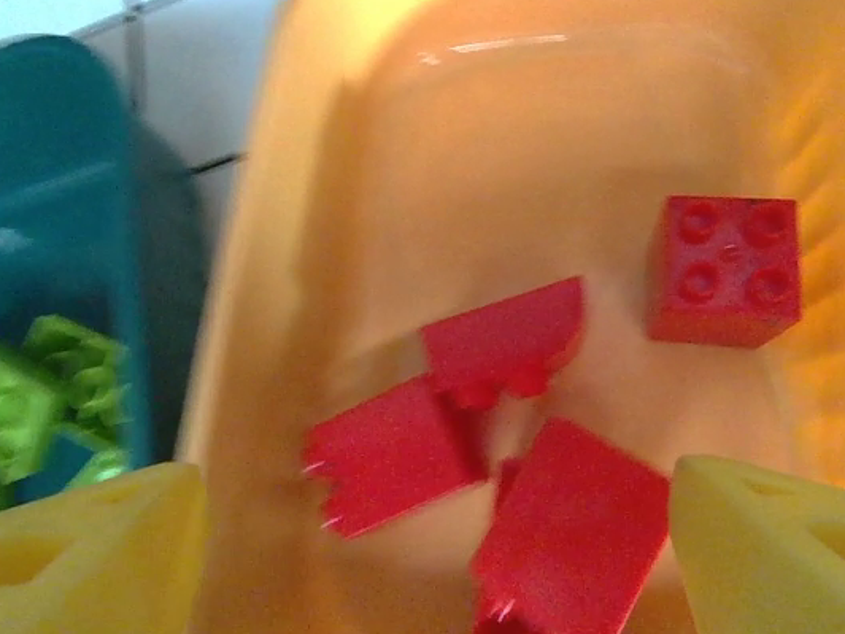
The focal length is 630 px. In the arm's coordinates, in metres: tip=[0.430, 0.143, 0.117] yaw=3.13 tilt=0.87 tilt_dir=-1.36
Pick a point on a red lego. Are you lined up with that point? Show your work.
Red lego: pixel (726, 251)
Going straight down, the gripper lands at: (490, 498)
Offset right in the picture ≈ 0.060 m
Offset up in the picture ≈ 0.057 m
Picture right, in the arm's axes = (cos(yaw), sin(yaw)) = (cos(3.13), sin(3.13)) = (-1.000, 0.012)
Picture up, in the arm's axes = (-sin(yaw), cos(yaw)) = (-0.012, -1.000)
Move = offset right × picture right + offset up × picture up = 0.060 × (-1.000, 0.012) + 0.057 × (-0.012, -1.000) = (-0.061, -0.056) m
New position = tip + move = (0.430, 0.143) + (-0.061, -0.056) = (0.369, 0.087) m
Length of the move = √((-0.061)² + (-0.056)²) = 0.083 m
Lined up (within 0.02 m)? 0.083 ≥ 0.02, so no
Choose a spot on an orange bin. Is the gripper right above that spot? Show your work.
Orange bin: pixel (518, 61)
Going straight down, the gripper lands at: (490, 498)
Offset right in the picture ≈ 0.010 m
Offset up in the picture ≈ 0.151 m
Picture right, in the arm's axes = (cos(yaw), sin(yaw)) = (cos(3.13), sin(3.13)) = (-1.000, 0.012)
Picture up, in the arm's axes = (-sin(yaw), cos(yaw)) = (-0.012, -1.000)
Move = offset right × picture right + offset up × picture up = 0.010 × (-1.000, 0.012) + 0.151 × (-0.012, -1.000) = (-0.012, -0.151) m
New position = tip + move = (0.430, 0.143) + (-0.012, -0.151) = (0.418, -0.008) m
Length of the move = √((-0.012)² + (-0.151)²) = 0.151 m
Lined up (within 0.02 m)? 0.151 ≥ 0.02, so no
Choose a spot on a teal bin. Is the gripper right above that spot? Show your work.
Teal bin: pixel (56, 207)
Going straight down, the gripper lands at: (490, 498)
Offset right in the picture ≈ -0.189 m
Offset up in the picture ≈ 0.120 m
Picture right, in the arm's axes = (cos(yaw), sin(yaw)) = (cos(3.13), sin(3.13)) = (-1.000, 0.012)
Picture up, in the arm's axes = (-sin(yaw), cos(yaw)) = (-0.012, -1.000)
Move = offset right × picture right + offset up × picture up = -0.189 × (-1.000, 0.012) + 0.120 × (-0.012, -1.000) = (0.188, -0.122) m
New position = tip + move = (0.430, 0.143) + (0.188, -0.122) = (0.618, 0.021) m
Length of the move = √(0.188² + (-0.122)²) = 0.224 m
Lined up (within 0.02 m)? 0.224 ≥ 0.02, so no
